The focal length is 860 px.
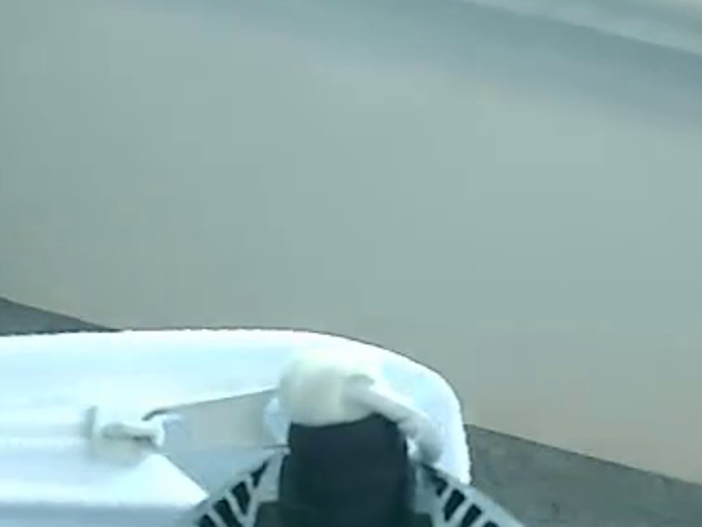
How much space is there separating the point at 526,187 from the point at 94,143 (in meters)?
0.25

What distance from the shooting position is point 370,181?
19.02 inches

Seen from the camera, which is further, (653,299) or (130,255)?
(130,255)

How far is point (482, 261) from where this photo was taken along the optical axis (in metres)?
0.49

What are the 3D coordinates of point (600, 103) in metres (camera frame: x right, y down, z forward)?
(0.129, -0.083, 0.443)

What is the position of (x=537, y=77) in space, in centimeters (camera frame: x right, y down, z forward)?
(9.6, -9.6, 44.5)

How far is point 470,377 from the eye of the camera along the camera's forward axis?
51.1 cm

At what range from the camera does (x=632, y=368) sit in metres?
0.49

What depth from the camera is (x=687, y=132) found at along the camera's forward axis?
1.439ft

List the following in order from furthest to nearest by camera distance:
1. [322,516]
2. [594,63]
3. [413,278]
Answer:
[413,278] > [594,63] > [322,516]

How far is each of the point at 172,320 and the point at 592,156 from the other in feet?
0.89

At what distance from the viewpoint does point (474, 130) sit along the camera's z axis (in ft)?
1.51

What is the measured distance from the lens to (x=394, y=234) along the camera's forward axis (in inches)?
19.33

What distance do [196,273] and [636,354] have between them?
0.27m

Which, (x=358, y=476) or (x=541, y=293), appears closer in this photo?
(x=358, y=476)

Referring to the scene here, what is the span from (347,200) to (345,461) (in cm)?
37.5

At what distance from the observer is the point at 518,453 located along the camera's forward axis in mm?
502

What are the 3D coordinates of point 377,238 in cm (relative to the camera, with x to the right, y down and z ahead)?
(1.5, -1.4, 49.4)

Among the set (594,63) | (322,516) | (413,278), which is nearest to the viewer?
(322,516)

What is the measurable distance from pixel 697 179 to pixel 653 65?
0.212 feet

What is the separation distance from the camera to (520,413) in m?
0.51

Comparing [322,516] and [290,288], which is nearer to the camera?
[322,516]

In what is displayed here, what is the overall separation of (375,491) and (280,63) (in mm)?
379
